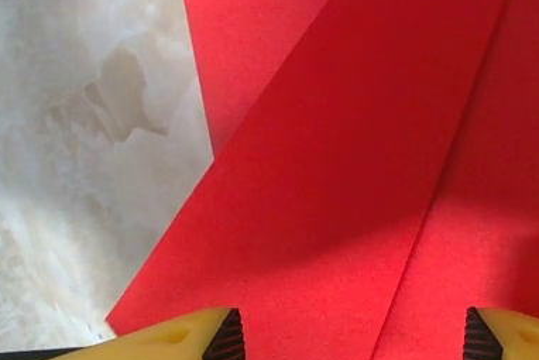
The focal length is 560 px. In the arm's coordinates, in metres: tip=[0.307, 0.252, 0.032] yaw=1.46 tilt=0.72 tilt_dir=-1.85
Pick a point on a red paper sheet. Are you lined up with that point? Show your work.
Red paper sheet: pixel (297, 230)
Where the gripper would land if it went straight down: (420, 282)
Gap right in the picture ~ -0.028 m
Gap up in the picture ~ 0.003 m
Picture right, in the arm's axes = (cos(yaw), sin(yaw)) = (cos(1.46), sin(1.46)) = (0.111, 0.994)
Picture up, in the arm's axes = (-sin(yaw), cos(yaw)) = (-0.994, 0.111)
Move = gap right * picture right + gap up * picture up = -0.028 * (0.111, 0.994) + 0.003 * (-0.994, 0.111) = (-0.006, -0.027) m
Target = tip + move = (0.307, 0.252) + (-0.006, -0.027) = (0.301, 0.225) m
Length of the move = sqrt((-0.006)**2 + (-0.027)**2) = 0.028 m
Lined up (within 0.02 m)? 0.028 >= 0.02, so no
